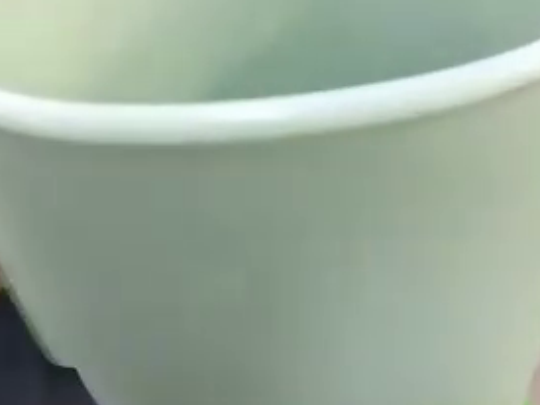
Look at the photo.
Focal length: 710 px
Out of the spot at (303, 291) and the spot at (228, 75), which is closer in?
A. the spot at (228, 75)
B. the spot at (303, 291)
B
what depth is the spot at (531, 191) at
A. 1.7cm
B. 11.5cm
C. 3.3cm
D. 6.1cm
D
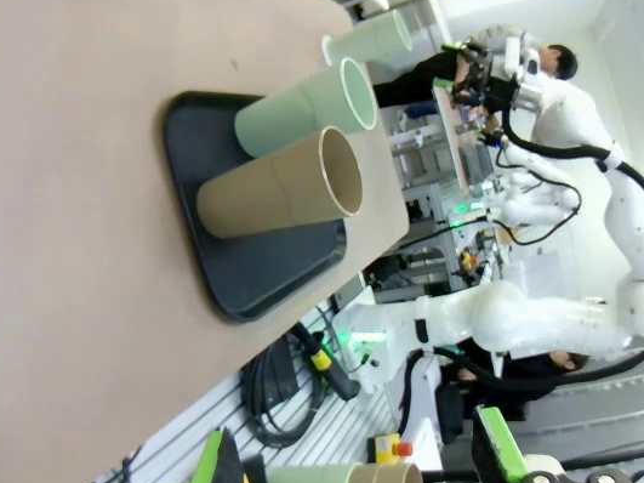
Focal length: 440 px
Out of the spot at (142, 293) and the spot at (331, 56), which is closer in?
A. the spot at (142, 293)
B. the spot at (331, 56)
A
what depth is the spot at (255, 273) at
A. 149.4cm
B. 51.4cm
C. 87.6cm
B
